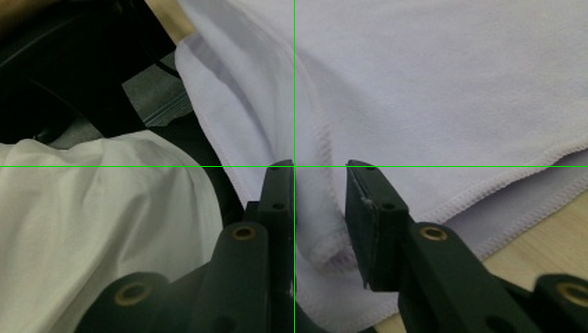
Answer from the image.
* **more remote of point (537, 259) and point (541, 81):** point (541, 81)
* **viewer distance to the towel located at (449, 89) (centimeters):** 19.7
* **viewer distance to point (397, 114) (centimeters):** 19.6
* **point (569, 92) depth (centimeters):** 17.6
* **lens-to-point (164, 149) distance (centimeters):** 34.9
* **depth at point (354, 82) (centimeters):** 21.7
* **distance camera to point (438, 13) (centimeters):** 23.2
